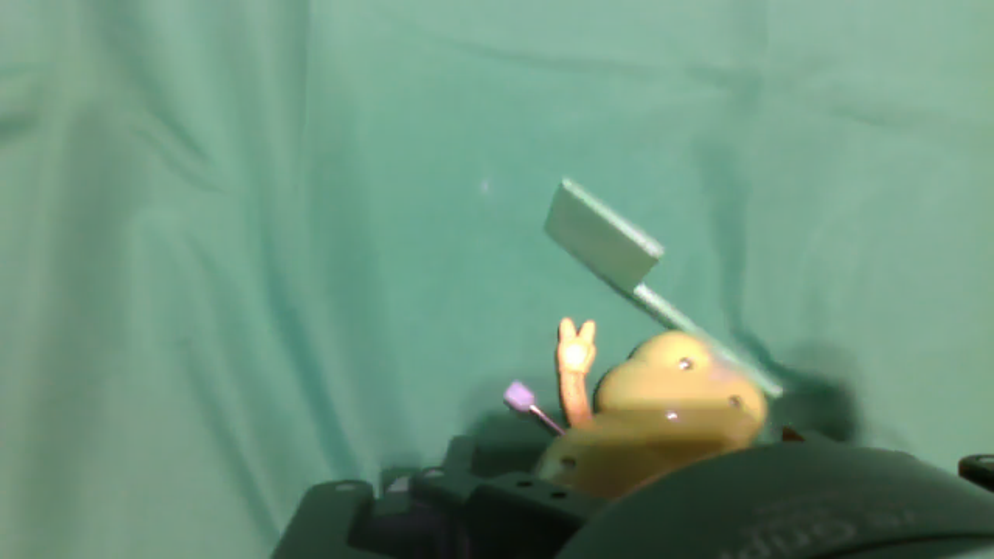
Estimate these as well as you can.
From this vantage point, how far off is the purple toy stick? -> 25.0 cm.
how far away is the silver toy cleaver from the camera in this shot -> 24.9 cm.
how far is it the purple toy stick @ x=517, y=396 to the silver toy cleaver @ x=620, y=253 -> 6.3 cm.
